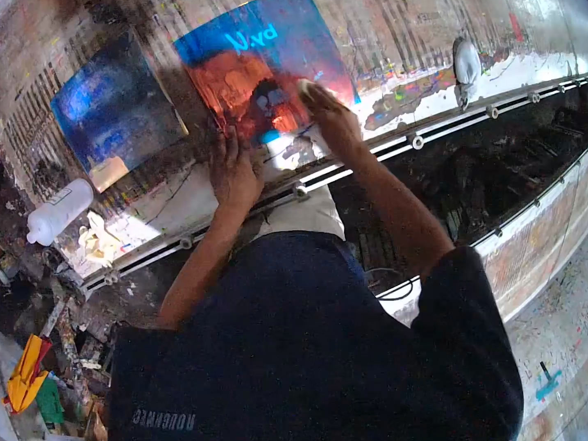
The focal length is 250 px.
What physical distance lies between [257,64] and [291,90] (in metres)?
0.090

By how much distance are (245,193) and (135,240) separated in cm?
38.5

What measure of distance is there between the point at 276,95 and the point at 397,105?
0.277 meters

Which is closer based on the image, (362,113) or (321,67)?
(321,67)

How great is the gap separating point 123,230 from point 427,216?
0.703 meters

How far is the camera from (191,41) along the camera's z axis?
0.384 meters

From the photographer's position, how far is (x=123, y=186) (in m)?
0.514

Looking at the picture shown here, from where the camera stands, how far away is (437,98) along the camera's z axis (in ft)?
1.651

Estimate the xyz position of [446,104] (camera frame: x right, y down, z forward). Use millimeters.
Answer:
(392, -290, 500)

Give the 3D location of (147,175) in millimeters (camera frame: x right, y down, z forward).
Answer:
(-341, -108, 513)

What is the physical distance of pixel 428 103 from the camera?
0.511 metres

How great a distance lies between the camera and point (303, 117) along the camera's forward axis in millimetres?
501

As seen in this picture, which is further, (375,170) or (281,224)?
(281,224)

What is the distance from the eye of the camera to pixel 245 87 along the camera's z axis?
17.90 inches

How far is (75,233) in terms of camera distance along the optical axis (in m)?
0.544

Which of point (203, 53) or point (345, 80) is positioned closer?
point (203, 53)

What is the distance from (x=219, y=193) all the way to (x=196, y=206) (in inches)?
6.82

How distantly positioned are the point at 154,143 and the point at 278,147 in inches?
10.93

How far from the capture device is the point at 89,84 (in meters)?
0.367

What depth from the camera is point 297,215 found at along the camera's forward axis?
1.735 ft

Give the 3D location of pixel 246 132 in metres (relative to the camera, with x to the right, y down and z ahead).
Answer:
(-0.096, -0.183, 0.496)
